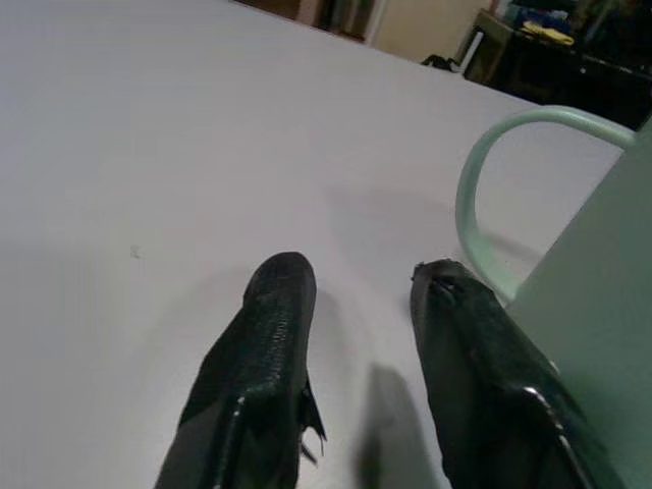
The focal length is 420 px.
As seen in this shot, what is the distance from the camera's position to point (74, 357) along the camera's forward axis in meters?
0.098

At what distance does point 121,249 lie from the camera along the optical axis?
0.128 meters

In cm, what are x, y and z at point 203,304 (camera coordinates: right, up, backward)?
(-3.7, -1.7, -12.1)

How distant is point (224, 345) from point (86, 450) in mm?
41

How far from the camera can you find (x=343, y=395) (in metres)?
0.107

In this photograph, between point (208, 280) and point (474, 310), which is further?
point (208, 280)

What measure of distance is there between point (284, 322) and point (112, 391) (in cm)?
5.0

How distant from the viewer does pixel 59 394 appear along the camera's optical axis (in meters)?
0.090

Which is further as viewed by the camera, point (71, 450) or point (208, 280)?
point (208, 280)

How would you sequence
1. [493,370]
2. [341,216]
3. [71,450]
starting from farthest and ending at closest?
[341,216] > [71,450] > [493,370]

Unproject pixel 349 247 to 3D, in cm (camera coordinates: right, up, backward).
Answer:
(0.8, -0.1, -16.0)

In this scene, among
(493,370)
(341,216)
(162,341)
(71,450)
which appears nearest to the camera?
(493,370)

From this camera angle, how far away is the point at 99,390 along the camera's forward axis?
0.093 m

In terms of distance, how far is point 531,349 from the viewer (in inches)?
2.56

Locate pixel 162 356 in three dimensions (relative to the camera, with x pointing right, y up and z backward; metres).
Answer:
(-0.042, -0.028, -0.103)

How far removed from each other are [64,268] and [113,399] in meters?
0.046

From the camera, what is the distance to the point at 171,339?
10.8 cm

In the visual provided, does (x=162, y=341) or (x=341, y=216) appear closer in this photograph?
(x=162, y=341)

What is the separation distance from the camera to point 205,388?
0.066 meters

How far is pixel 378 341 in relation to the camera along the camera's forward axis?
12.6 cm

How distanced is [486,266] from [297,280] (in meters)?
0.069

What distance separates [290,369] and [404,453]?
5.1 centimetres
